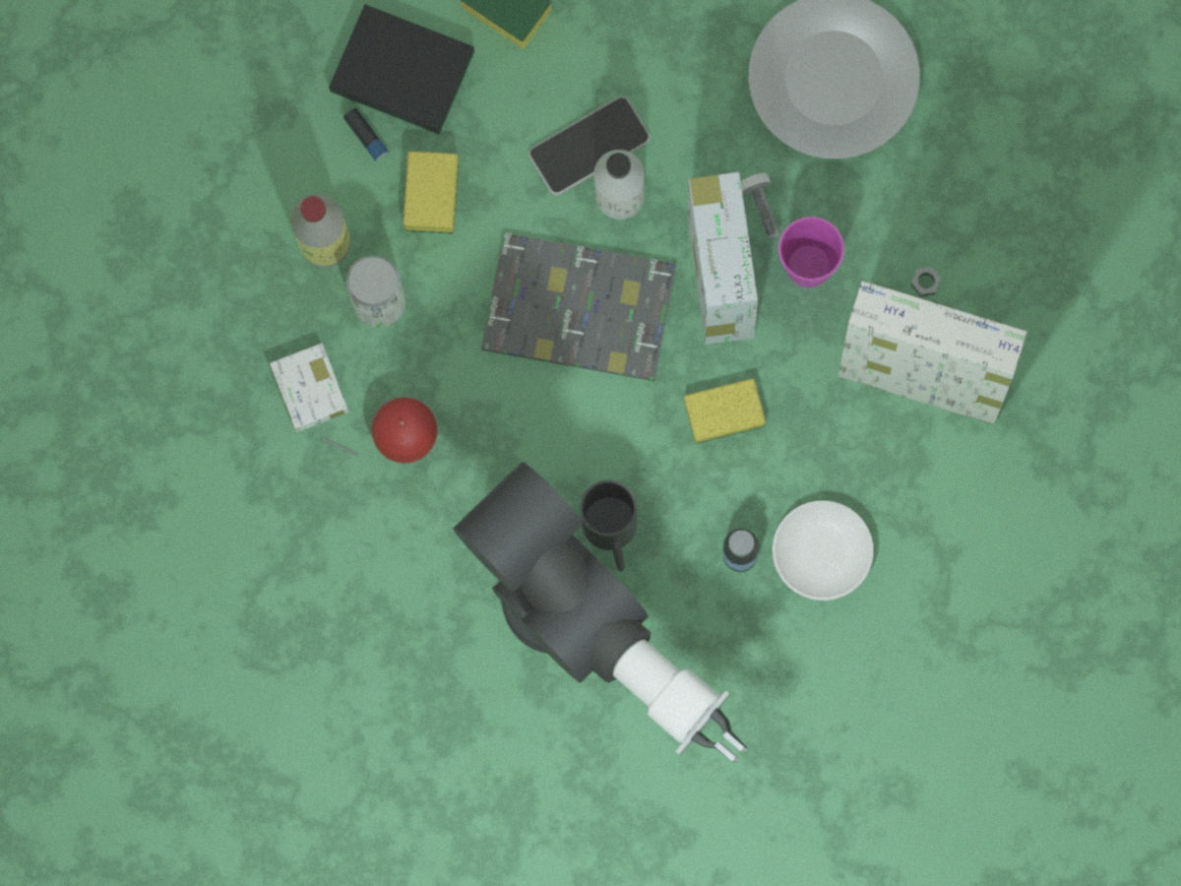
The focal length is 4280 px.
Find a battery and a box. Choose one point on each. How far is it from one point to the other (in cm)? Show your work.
Battery: pixel (365, 134), depth ~ 535.0 cm
Box: pixel (930, 352), depth ~ 501.2 cm
Difference in the image plane ~ 73.4 cm
Depth difference = 535.0 - 501.2 = 33.8 cm
Straight-line distance = sqrt(difference in the image plane**2 + depth difference**2) = sqrt(73.4**2 + 33.8**2) = 80.8 cm
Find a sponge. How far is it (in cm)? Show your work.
Position in the image: (431, 192)
Edge pixels: (428, 231), (433, 153)
Size in the image = sqrt((433 - 428)**2 + (231 - 153)**2) = 78 px
Real size ~ 10.0 cm
Distance = focal length * real size / size in the image = 4280 * 10.0 / 78 = 548.7 cm
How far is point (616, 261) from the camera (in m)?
5.326
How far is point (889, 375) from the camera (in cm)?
520.6
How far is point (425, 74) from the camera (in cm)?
535.9
